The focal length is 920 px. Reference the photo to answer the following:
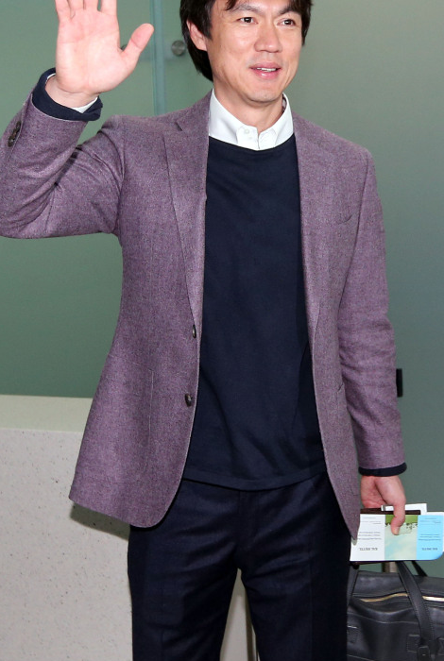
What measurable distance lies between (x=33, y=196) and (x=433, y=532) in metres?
1.00

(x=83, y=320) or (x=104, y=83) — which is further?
(x=83, y=320)

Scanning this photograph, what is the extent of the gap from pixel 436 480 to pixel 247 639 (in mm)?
1060

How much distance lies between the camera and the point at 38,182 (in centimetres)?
132

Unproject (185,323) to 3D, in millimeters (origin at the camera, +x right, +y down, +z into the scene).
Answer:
(-56, -11, 1434)

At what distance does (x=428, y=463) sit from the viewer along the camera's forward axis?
286cm

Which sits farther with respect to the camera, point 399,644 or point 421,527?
point 399,644

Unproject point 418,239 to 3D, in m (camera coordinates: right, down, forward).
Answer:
(0.59, -0.28, 2.79)

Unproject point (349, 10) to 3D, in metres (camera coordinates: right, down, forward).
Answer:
(0.39, -0.97, 2.79)

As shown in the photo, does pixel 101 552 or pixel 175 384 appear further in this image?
pixel 101 552

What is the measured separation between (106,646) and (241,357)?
0.78 m

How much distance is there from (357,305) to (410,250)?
1239mm

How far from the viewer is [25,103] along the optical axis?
129 cm

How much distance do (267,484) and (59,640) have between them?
0.73m

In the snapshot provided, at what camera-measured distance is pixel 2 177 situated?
4.29 ft

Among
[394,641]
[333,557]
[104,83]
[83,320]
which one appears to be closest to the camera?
[104,83]

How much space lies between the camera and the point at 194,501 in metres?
1.47

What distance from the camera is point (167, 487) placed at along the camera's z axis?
1.45 m

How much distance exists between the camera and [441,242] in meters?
2.76

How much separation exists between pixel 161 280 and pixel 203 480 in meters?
0.32

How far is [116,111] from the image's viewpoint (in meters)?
3.38

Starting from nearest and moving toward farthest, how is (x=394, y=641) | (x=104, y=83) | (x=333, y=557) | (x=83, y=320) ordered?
(x=104, y=83) < (x=333, y=557) < (x=394, y=641) < (x=83, y=320)

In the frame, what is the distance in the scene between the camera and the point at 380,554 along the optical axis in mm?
1775
